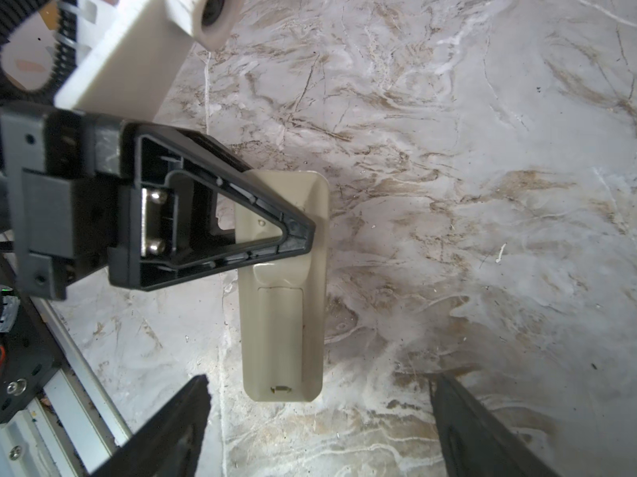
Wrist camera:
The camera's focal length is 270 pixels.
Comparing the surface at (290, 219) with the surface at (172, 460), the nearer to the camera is the surface at (172, 460).
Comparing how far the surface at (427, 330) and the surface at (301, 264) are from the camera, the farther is the surface at (427, 330).
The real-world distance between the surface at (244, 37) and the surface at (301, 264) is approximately 15.4 inches.
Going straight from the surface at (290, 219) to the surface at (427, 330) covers 6.3 inches.
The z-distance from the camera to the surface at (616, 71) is 10.6 inches.
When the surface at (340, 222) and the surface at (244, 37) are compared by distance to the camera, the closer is the surface at (340, 222).
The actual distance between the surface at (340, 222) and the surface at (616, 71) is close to 12.5 inches.
